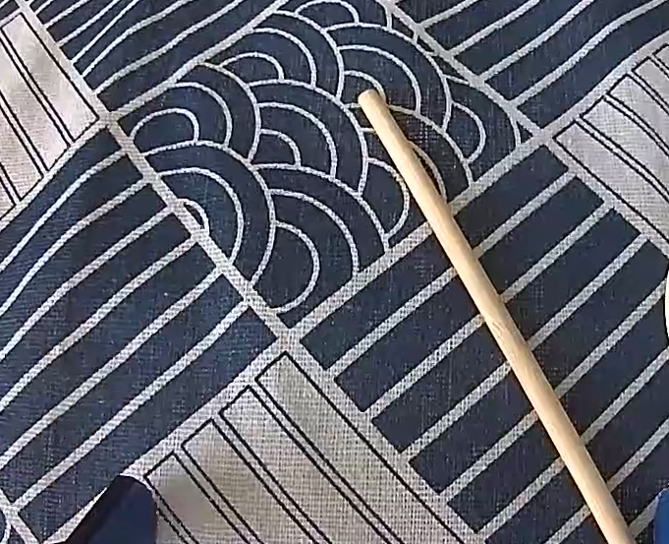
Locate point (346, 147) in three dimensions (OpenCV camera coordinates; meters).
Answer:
(0.002, -0.028, 0.134)

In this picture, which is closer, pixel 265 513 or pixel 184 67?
pixel 265 513

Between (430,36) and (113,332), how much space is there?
102 mm

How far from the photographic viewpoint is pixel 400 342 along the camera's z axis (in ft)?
0.39

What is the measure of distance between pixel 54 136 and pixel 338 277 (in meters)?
0.09

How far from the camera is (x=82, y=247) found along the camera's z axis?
0.435 ft

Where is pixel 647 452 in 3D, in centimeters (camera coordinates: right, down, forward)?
(6.2, 3.5, 10.5)

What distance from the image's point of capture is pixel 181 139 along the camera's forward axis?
139 mm

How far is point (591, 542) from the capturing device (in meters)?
0.10

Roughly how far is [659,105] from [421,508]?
0.11 m

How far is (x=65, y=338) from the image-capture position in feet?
0.41

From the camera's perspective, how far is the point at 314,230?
128 millimetres

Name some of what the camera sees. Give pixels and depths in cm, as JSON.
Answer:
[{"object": "blue patterned tablecloth", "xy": [29, 305], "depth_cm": 13.0}]

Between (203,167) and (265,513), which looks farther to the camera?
(203,167)

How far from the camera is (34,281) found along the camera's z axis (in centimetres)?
13.1

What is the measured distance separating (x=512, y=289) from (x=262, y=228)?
54 millimetres

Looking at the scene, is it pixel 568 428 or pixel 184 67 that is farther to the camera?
pixel 184 67

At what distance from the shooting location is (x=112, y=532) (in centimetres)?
9.2
